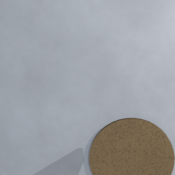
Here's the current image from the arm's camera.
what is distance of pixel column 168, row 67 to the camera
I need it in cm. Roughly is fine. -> 25 centimeters
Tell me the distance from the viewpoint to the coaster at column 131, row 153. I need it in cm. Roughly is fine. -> 27 centimeters
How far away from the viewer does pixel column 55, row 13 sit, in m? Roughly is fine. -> 0.26 meters
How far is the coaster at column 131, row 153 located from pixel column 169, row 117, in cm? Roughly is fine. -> 6 centimeters
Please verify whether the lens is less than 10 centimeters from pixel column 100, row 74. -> No
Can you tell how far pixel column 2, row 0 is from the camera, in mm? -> 261 millimeters
